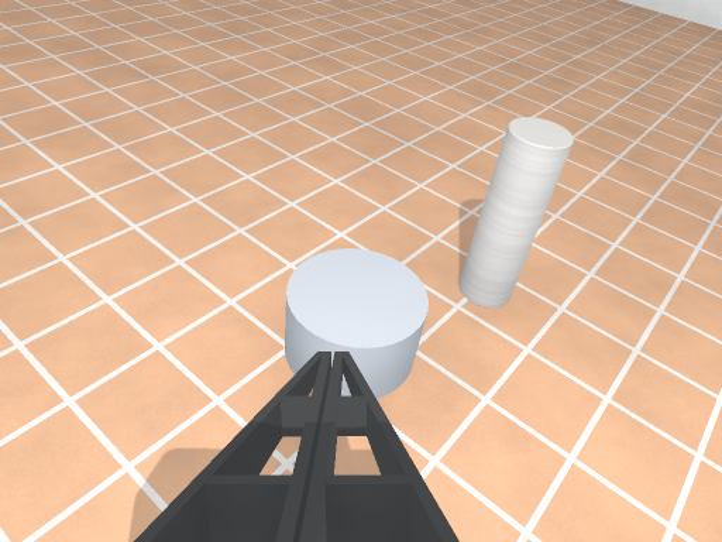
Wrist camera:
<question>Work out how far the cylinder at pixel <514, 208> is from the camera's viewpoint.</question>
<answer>8.8 inches</answer>
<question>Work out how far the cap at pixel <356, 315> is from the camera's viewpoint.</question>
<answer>7.9 inches</answer>
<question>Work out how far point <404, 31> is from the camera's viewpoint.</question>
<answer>22.0 inches</answer>
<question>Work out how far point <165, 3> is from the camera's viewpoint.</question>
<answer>21.3 inches</answer>
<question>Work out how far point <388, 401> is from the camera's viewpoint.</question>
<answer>8.4 inches</answer>
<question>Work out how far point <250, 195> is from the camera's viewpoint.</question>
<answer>12.1 inches</answer>
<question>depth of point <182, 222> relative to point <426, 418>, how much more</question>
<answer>2.9 inches</answer>
